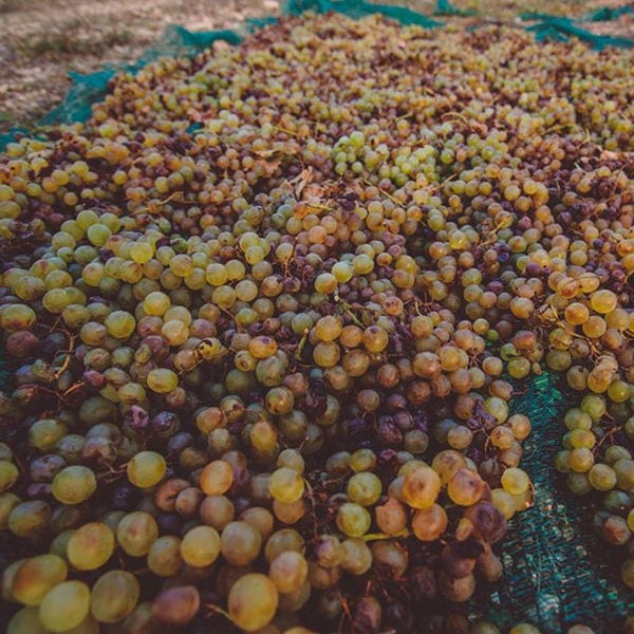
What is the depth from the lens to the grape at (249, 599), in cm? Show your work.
Edges: (252, 573), (252, 632)
Real size across the line of sight ≈ 2.4 cm
Apparent size = 632 - 573 = 59 px
Focal length ≈ 480 px
Depth = focal length · real size / apparent size = 480 · 2.4 / 59 = 19.5 cm
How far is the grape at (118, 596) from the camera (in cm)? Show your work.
Edges: (115, 569), (115, 623)
Real size across the line of sight ≈ 2.2 cm
Apparent size = 623 - 569 = 54 px
Depth = focal length · real size / apparent size = 480 · 2.2 / 54 = 19.6 cm
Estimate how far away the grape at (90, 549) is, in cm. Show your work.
Edges: (66, 546), (115, 546)
Real size across the line of sight ≈ 2.1 cm
Apparent size = 115 - 66 = 49 px
Depth = focal length · real size / apparent size = 480 · 2.1 / 49 = 20.6 cm
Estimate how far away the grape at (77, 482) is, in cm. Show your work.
Edges: (51, 485), (97, 485)
Real size across the line of sight ≈ 2.2 cm
Apparent size = 97 - 51 = 46 px
Depth = focal length · real size / apparent size = 480 · 2.2 / 46 = 23.0 cm
